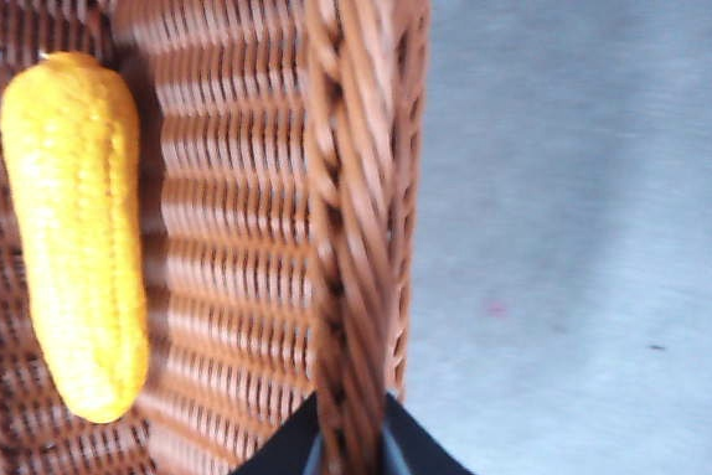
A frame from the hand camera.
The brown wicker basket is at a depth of 17.5 cm.
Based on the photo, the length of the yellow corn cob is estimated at 13.6 cm.
